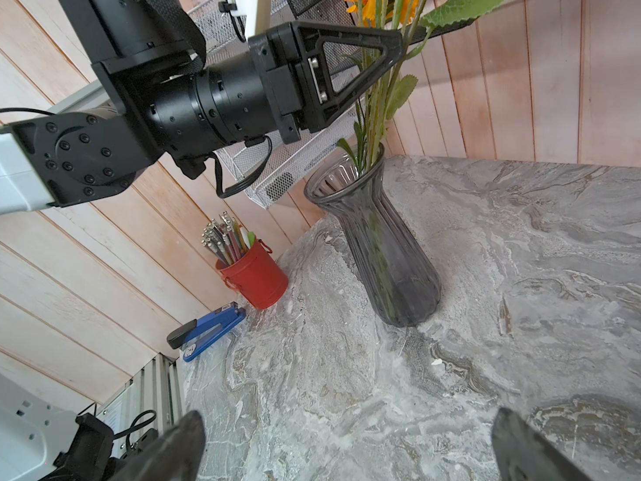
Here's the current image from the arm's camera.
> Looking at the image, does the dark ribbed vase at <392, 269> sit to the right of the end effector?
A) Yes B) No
A)
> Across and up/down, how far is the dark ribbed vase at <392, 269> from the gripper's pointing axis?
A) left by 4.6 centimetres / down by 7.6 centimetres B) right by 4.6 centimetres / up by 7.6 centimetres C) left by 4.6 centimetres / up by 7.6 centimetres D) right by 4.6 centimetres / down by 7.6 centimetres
D)
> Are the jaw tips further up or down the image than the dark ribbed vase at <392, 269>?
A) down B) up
A)
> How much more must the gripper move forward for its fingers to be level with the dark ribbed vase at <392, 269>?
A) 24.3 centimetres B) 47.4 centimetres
A)
